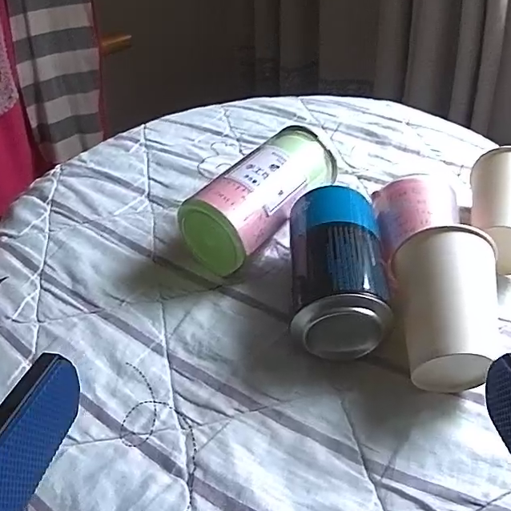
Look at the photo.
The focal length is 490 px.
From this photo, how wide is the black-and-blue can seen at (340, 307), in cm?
Close to 6 cm.
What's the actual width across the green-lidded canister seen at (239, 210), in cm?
I'd put it at 6 cm.
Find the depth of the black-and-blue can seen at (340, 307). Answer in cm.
It's 28 cm away.
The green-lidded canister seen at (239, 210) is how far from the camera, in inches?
Approximately 13 in.
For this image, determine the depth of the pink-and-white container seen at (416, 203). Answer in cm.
34 cm from the camera.
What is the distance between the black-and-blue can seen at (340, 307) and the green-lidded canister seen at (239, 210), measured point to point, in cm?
roughly 10 cm
